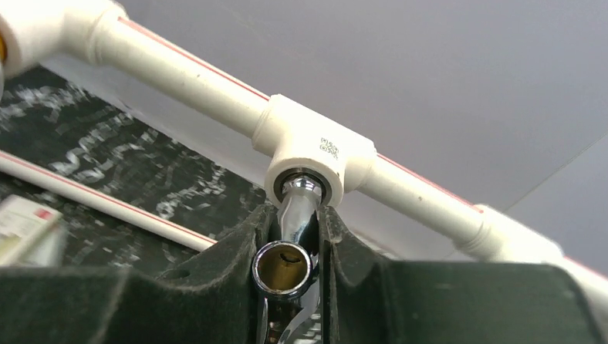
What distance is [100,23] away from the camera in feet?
0.505

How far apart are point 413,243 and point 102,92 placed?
75.3 cm

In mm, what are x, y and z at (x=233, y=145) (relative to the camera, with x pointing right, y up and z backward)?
(-148, 56, -709)

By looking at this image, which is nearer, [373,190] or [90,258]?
[373,190]

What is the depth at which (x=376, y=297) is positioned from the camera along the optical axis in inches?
1.59

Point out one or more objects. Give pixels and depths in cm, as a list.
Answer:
- chrome faucet (286, 265): 11.2 cm
- tee socket (315, 158): 14.8 cm

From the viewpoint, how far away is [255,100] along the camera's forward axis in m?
0.172

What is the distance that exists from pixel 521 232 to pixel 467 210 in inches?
1.58

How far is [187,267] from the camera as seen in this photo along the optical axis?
0.082 meters

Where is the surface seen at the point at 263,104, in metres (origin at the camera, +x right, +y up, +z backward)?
(-0.021, 0.035, -0.173)

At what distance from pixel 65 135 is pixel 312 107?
436 mm

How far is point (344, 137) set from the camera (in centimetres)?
17.3

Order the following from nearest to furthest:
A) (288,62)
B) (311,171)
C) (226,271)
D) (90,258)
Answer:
(226,271) < (311,171) < (90,258) < (288,62)

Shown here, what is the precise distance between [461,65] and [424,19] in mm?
99

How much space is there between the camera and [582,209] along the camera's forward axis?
62.4cm

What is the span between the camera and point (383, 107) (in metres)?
0.617

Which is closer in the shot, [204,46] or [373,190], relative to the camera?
[373,190]

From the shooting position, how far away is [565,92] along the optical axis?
534 mm
